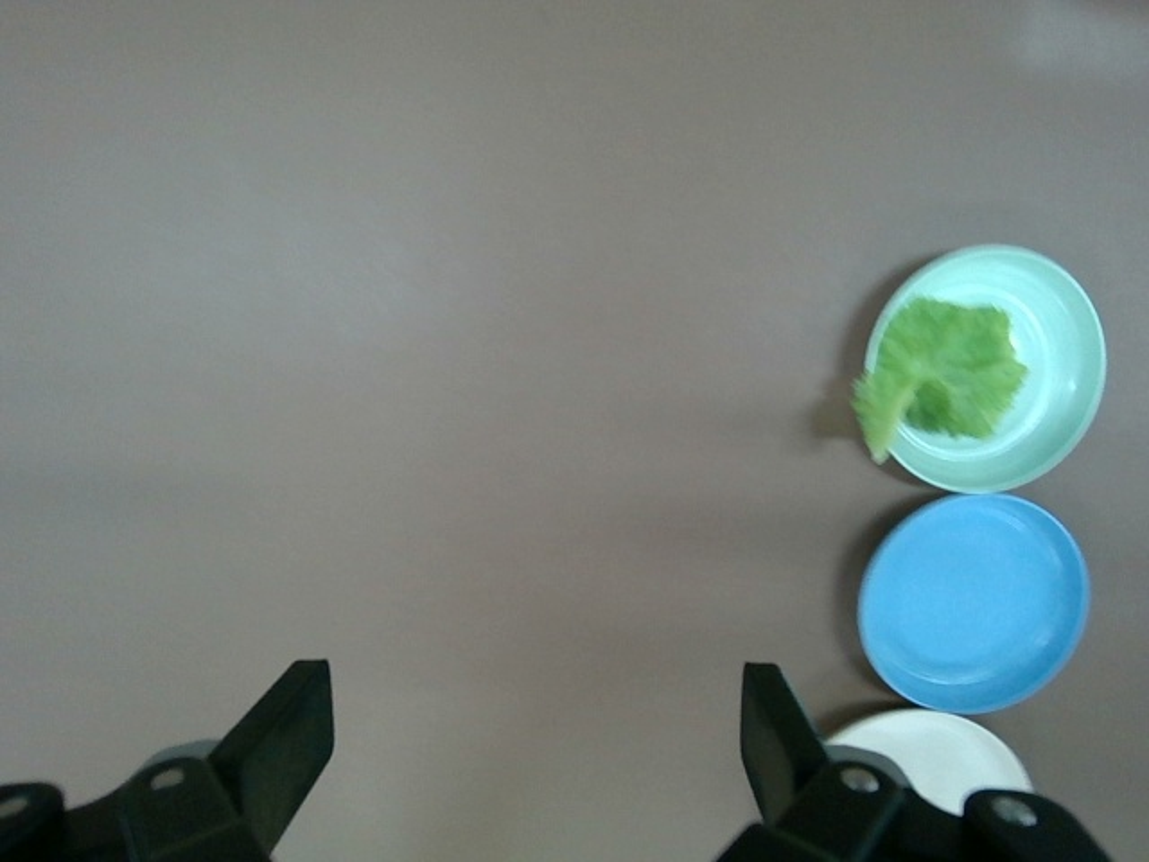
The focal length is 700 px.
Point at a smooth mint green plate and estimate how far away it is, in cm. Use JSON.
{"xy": [1060, 340], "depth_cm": 57.2}
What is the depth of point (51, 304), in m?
0.548
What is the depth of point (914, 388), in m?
0.555
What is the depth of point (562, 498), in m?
0.587
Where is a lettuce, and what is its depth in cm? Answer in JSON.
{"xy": [947, 376], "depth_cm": 55.9}
